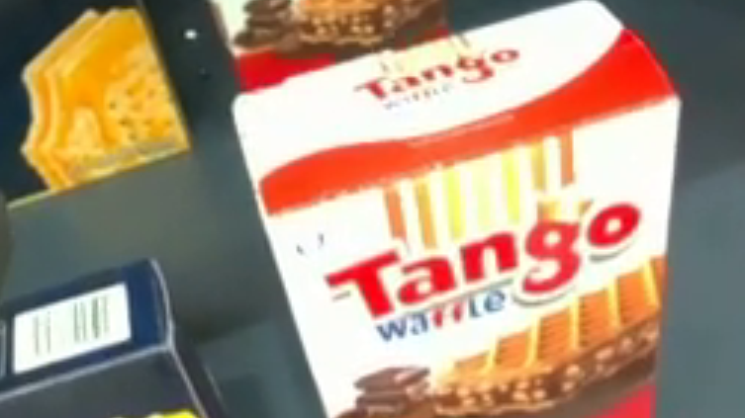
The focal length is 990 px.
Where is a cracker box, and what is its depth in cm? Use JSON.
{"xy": [461, 161], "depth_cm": 22.0}
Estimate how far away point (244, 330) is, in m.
0.385
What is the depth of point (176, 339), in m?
0.249
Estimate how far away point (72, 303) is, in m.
0.259
